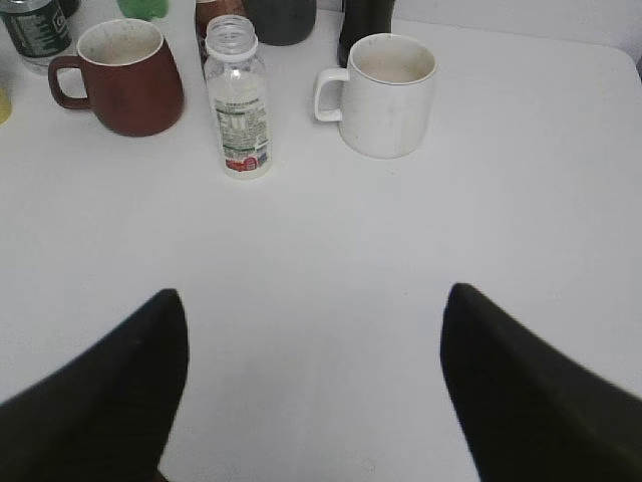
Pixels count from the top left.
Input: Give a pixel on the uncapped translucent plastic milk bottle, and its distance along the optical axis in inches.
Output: (x=238, y=98), 15.4in
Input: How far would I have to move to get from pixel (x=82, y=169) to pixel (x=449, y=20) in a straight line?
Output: 18.6in
